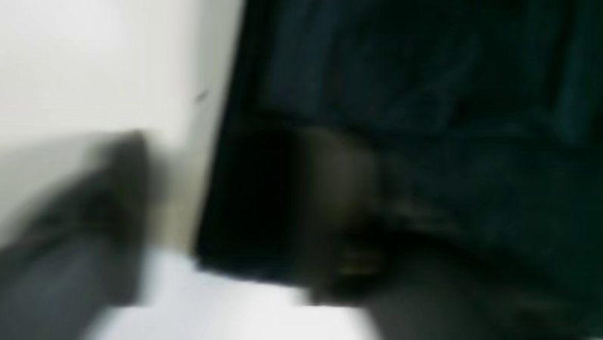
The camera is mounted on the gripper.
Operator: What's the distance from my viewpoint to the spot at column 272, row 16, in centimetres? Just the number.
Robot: 11.8
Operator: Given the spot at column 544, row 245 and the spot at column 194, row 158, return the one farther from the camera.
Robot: spot at column 544, row 245
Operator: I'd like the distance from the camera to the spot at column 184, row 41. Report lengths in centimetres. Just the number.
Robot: 12.4
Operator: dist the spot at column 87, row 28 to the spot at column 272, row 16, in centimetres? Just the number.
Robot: 5.7
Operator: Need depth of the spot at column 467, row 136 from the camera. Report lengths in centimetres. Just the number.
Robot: 12.9
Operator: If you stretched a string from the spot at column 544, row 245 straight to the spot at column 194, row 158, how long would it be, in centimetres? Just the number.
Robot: 10.4
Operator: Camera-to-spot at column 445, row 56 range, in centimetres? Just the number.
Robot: 13.1
